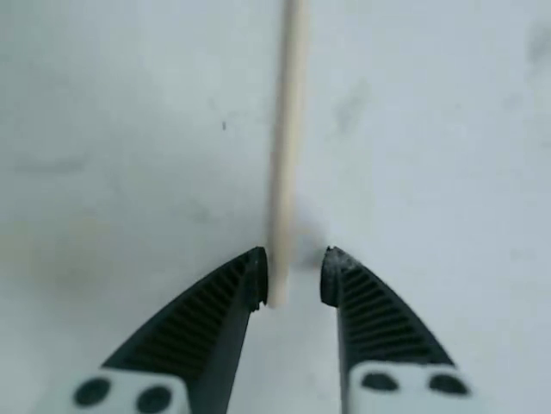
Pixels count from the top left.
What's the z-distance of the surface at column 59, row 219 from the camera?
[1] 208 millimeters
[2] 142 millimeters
2

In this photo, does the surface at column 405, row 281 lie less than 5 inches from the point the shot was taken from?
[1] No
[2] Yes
1

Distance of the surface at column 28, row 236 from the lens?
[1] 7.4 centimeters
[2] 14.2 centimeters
2

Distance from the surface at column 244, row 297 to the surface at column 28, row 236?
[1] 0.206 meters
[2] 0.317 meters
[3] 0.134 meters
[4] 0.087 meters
4

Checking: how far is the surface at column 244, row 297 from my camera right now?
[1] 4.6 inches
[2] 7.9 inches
1

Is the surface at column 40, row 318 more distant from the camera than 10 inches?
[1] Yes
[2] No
2

